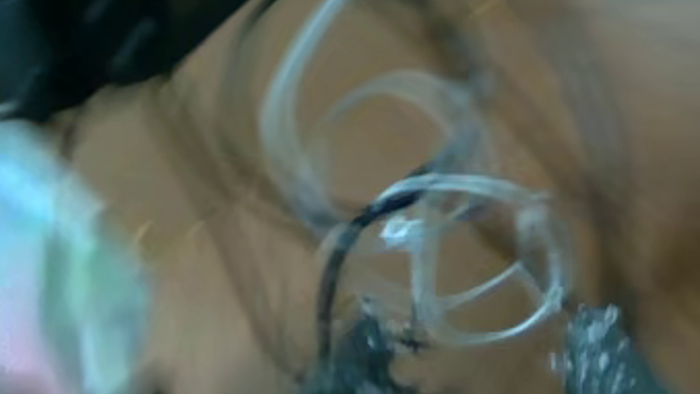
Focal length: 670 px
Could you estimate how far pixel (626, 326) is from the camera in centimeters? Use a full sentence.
The distance from the camera to pixel (626, 326) is 38.5 centimeters.
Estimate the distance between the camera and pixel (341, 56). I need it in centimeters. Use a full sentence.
The depth at pixel (341, 56) is 101.4 centimeters.
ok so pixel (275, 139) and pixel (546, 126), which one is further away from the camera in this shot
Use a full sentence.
Depth comparison of pixel (275, 139) and pixel (546, 126): the farther is pixel (275, 139).
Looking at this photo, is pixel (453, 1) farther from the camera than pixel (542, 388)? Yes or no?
yes
